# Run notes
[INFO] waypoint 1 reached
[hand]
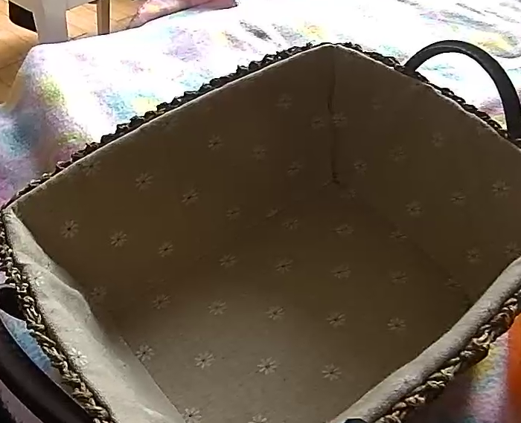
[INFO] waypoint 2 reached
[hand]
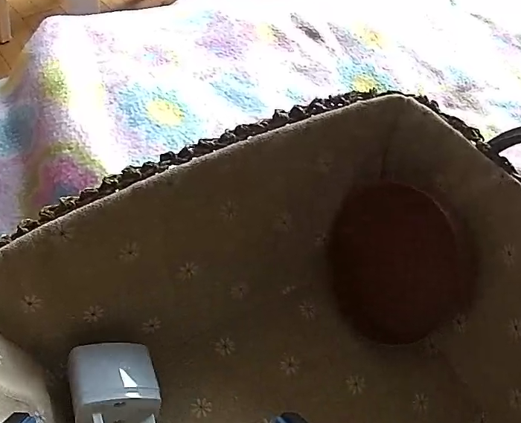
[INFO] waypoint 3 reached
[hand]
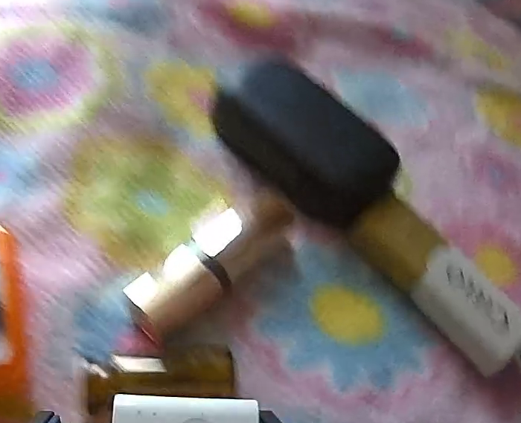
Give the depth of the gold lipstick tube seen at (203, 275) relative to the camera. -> 19.3 centimeters
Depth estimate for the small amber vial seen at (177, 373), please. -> 16.7 centimeters
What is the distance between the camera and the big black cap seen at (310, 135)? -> 23.1 centimeters
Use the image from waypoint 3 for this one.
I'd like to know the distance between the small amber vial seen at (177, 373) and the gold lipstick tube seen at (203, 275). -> 3.8 centimeters
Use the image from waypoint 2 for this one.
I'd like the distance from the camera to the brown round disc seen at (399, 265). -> 24.9 centimeters
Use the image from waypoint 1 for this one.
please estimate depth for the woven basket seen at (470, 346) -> 18.7 centimeters
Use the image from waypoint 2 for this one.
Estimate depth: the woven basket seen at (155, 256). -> 22.8 centimeters
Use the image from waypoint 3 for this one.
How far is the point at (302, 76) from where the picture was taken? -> 24.8 centimeters
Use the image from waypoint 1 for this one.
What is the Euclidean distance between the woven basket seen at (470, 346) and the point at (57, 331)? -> 15.3 centimeters
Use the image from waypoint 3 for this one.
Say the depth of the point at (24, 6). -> 26.8 centimeters
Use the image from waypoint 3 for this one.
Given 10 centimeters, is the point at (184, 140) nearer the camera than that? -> no
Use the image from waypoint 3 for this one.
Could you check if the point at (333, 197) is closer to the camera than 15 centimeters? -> no
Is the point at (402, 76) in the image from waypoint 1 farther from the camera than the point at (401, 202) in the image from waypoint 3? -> yes
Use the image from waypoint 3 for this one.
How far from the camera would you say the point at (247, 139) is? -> 23.7 centimeters
